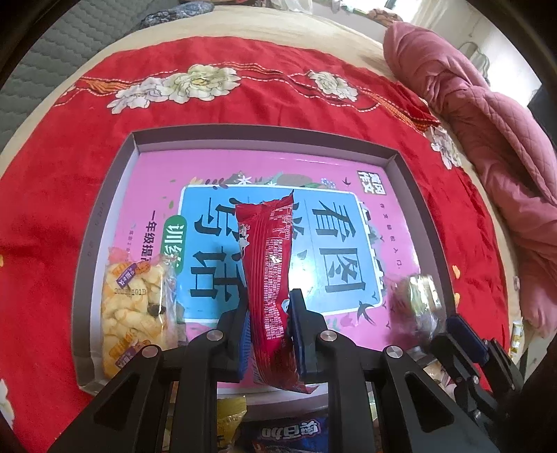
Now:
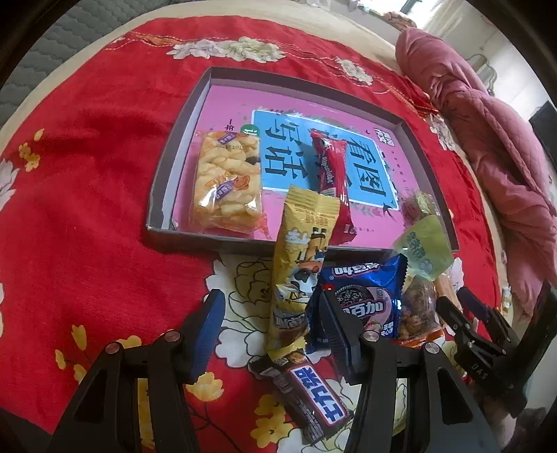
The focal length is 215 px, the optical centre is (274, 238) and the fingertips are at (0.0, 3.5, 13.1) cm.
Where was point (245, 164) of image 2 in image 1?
[146, 319]
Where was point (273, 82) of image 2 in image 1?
[211, 135]
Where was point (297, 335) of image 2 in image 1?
out of view
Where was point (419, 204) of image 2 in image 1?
[412, 302]
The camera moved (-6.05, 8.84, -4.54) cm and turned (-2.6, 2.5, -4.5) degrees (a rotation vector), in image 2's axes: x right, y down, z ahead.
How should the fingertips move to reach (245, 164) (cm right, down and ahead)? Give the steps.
Same point in image 1: (146, 319)
Lens distortion: too large to triangulate
Depth by eye: about 14.5 cm
Right of the camera: about -2.0 cm
Down from the camera: about -5.3 cm
Offset = (right, down, depth) - fingertips = (-2.0, -5.3, 14.5) - (0.0, 3.5, 13.1) = (-2.0, -8.8, 1.4) cm
Between the fingers? no
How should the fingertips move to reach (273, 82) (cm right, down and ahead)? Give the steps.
Same point in image 1: (211, 135)
Lens distortion: too large to triangulate
Depth by eye: about 22.6 cm
Right of the camera: about 0.0 cm
Down from the camera: about -20.3 cm
Offset = (right, down, depth) - fingertips = (0.0, -20.3, 22.6) - (0.0, 3.5, 13.1) = (0.0, -23.8, 9.5) cm
Between the fingers? no
